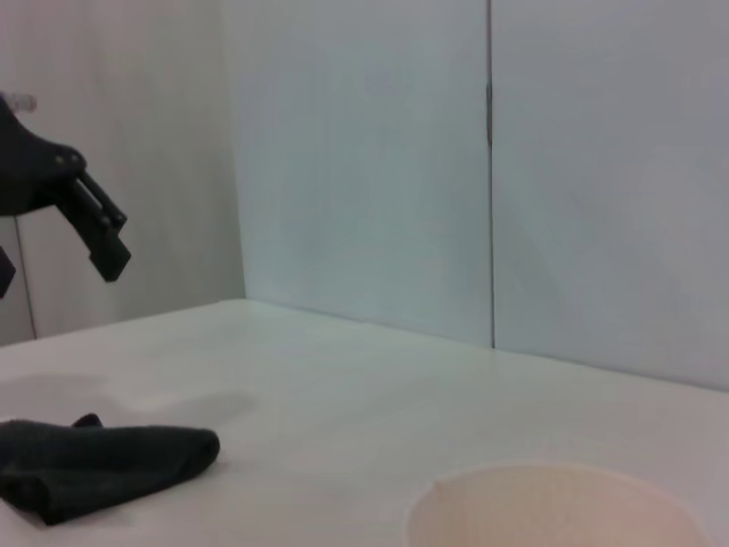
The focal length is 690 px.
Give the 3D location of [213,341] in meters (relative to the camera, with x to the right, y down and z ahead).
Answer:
(-0.159, 0.066, 0.692)

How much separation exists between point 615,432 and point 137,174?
97.0 centimetres

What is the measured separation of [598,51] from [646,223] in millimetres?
126

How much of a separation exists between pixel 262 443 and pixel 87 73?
1002mm

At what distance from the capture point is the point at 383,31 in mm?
630

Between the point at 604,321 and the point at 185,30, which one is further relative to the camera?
the point at 185,30

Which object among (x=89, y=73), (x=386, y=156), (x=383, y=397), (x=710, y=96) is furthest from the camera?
(x=89, y=73)

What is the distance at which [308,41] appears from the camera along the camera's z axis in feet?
2.32

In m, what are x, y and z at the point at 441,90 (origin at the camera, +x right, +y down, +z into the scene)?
(0.059, -0.159, 0.594)

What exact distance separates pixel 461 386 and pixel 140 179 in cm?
83.8

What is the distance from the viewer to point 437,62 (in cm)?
59.2

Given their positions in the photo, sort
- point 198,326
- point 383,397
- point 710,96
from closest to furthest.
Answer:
point 710,96 < point 383,397 < point 198,326

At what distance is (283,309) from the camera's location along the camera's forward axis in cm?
81.1

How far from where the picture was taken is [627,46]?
1.559 ft

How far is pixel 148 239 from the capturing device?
1203 mm

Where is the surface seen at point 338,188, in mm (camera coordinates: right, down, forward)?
(-34, -90, 712)

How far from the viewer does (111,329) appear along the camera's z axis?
0.76 meters

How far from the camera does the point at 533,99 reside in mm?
532

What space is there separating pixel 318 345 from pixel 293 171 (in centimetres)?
21.4

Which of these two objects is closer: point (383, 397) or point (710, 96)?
point (710, 96)

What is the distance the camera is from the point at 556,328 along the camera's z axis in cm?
55.7

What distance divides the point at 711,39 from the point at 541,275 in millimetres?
206

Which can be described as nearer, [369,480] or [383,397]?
[369,480]
